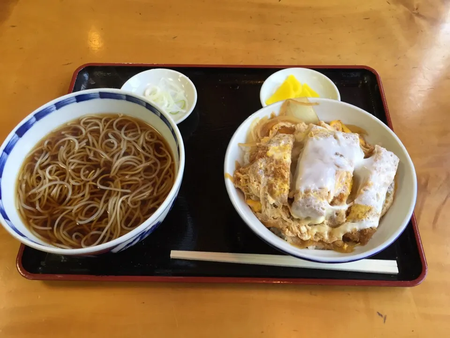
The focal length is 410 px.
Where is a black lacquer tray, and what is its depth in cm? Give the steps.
Pixel: (208, 190)
Opposite edges: (20, 249), (391, 126)
Span in the image = sqrt((391 - 20)^2 + (249 - 126)^2) = 391 px
Real span ≈ 37.3 cm
Distance = focal length * real span / span in the image = 410 * 37.3 / 391 = 39.1 cm
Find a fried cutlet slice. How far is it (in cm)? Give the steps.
Pixel: (325, 175)
Opposite edges: (312, 223), (336, 131)
Span in the image = sqrt((336 - 312)^2 + (223 - 131)^2) = 95 px
Real span ≈ 7.8 cm
Distance = focal length * real span / span in the image = 410 * 7.8 / 95 = 33.7 cm
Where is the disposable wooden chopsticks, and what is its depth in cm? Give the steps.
Pixel: (288, 261)
Opposite edges: (170, 254), (397, 269)
Span in the image = sqrt((397 - 170)^2 + (269 - 254)^2) = 227 px
Real span ≈ 20.0 cm
Distance = focal length * real span / span in the image = 410 * 20.0 / 227 = 36.1 cm
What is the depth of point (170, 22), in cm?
55.8
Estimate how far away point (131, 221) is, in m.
0.360
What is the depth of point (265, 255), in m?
0.363
